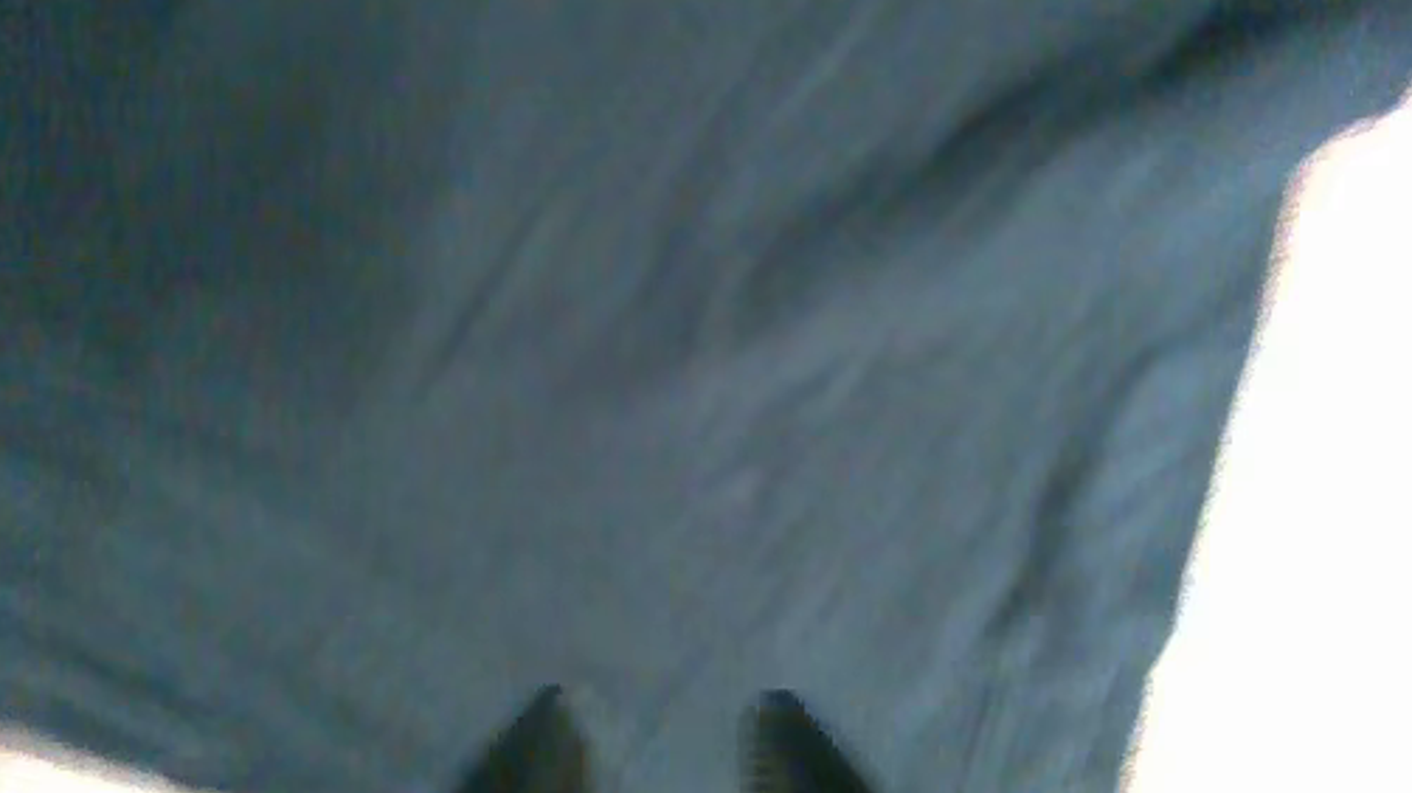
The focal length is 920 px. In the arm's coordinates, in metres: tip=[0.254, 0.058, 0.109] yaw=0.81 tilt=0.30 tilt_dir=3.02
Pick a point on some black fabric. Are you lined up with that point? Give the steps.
Black fabric: pixel (479, 299)
Going straight down, the gripper lands at: (758, 453)
Offset right in the picture ≈ -0.066 m
Offset up in the picture ≈ 0.034 m
Picture right, in the arm's axes = (cos(yaw), sin(yaw)) = (cos(0.81), sin(0.81)) = (0.689, 0.724)
Picture up, in the arm's axes = (-sin(yaw), cos(yaw)) = (-0.724, 0.689)
Move = offset right × picture right + offset up × picture up = -0.066 × (0.689, 0.724) + 0.034 × (-0.724, 0.689) = (-0.070, -0.024) m
New position = tip + move = (0.254, 0.058) + (-0.070, -0.024) = (0.184, 0.034) m
Distance to move = √((-0.070)² + (-0.024)²) = 0.074 m
Lined up (within 0.02 m)? 0.074 ≥ 0.02, so no
